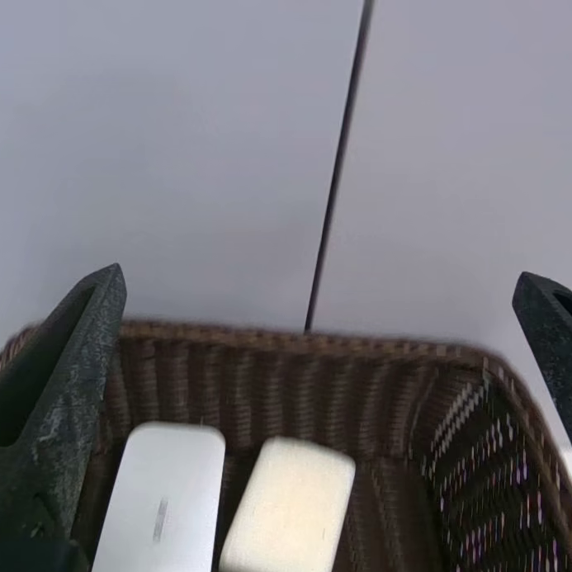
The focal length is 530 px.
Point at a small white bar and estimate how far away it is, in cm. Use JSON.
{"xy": [290, 512], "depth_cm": 30.6}
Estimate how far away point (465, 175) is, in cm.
25.1
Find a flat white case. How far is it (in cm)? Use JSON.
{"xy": [163, 504], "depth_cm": 29.9}
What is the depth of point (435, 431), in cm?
34.7
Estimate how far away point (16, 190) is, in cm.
26.0
